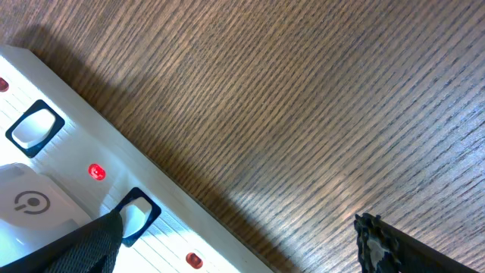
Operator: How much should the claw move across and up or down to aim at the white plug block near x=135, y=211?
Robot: Shift 0.043 metres left and 0.001 metres up.
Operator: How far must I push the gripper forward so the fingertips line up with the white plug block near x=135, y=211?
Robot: The white plug block near x=135, y=211: 0.006 metres.
